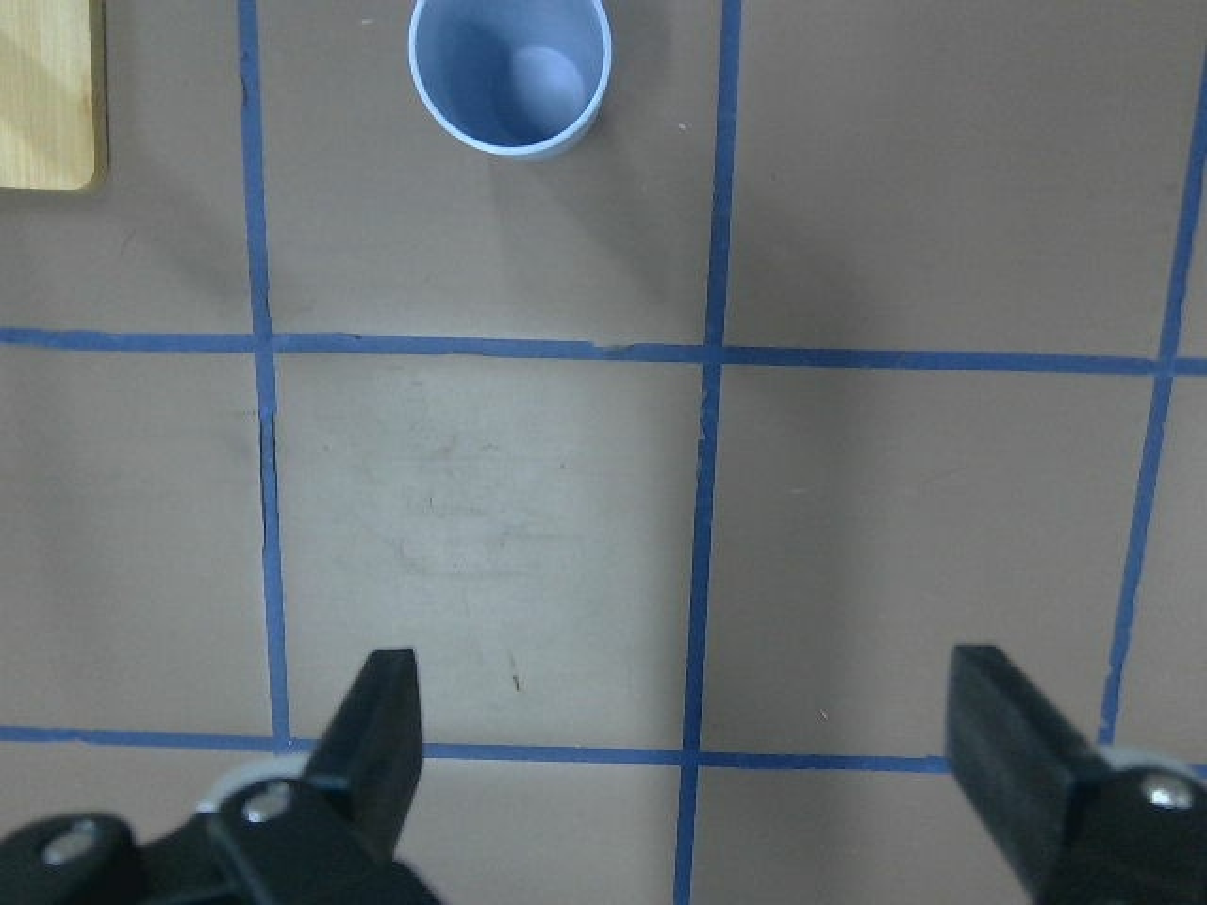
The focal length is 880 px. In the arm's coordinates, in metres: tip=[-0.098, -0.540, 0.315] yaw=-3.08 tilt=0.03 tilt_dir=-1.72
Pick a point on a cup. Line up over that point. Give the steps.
Cup: pixel (510, 74)
Where the gripper would land: (649, 420)
Offset right in the picture ≈ -0.067 m
Offset up in the picture ≈ 0.174 m
Picture right, in the arm's axes = (cos(yaw), sin(yaw)) = (cos(-3.08), sin(-3.08)) = (-0.998, -0.062)
Picture up, in the arm's axes = (-sin(yaw), cos(yaw)) = (0.062, -0.998)
Move = offset right × picture right + offset up × picture up = -0.067 × (-0.998, -0.062) + 0.174 × (0.062, -0.998) = (0.078, -0.169) m
New position = tip + move = (-0.098, -0.540) + (0.078, -0.169) = (-0.020, -0.709) m
Length of the move = √(0.078² + (-0.169)²) = 0.186 m
Lined up already (within 0.02 m)? 0.186 ≥ 0.02, so no
